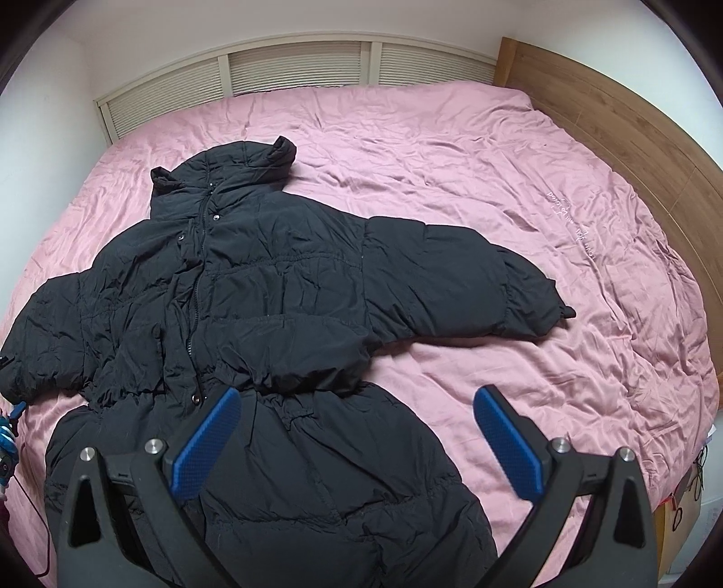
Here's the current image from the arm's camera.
camera to the surface at (172, 221) distance pls
(in inches) Tell me briefly.
Answer: Estimated at 15.2 inches.
How far from the camera would you say the pink bedcover at (496, 172) is (inches)? Answer in a sentence.
Answer: It's roughly 24.0 inches from the lens.
Tell me whether the surface at (449, 515) is closer to the camera than the slatted white panel at (298, 68). Answer yes or no.
Answer: Yes
